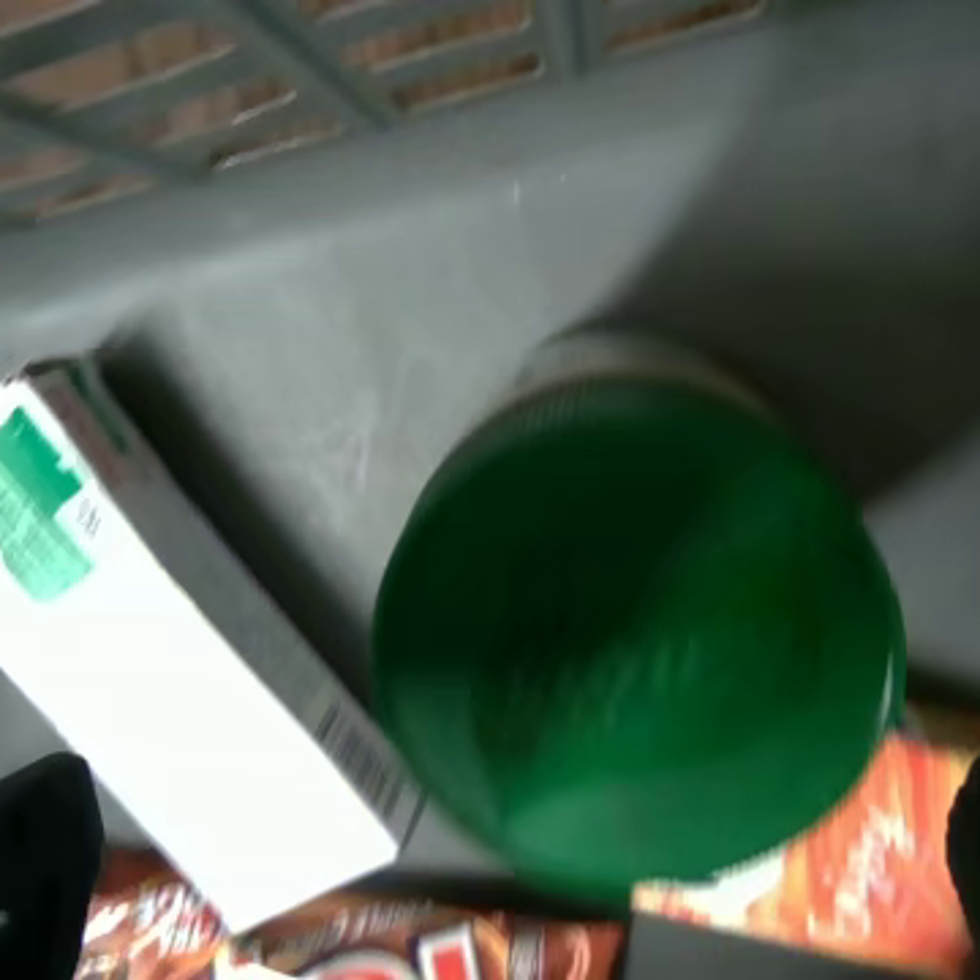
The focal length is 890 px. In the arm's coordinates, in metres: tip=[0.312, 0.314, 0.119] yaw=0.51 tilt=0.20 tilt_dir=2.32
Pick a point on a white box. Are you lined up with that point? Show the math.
White box: at (39, 518)
Spot straight below the gripper: (517, 746)
Gap right in the picture: about -0.099 m
Gap up in the picture: about 0.006 m
Picture right, in the arm's axes = (cos(yaw), sin(yaw)) = (cos(0.51), sin(0.51)) = (0.873, 0.488)
Picture up, in the arm's axes = (-sin(yaw), cos(yaw)) = (-0.488, 0.873)
Move = gap right * picture right + gap up * picture up = -0.099 * (0.873, 0.488) + 0.006 * (-0.488, 0.873) = (-0.089, -0.043) m
Target = tip + move = (0.312, 0.314) + (-0.089, -0.043) = (0.223, 0.271) m
Distance to move = sqrt((-0.089)^2 + (-0.043)^2) = 0.099 m
Lined up (within 0.02 m)? 0.099 >= 0.02, so no
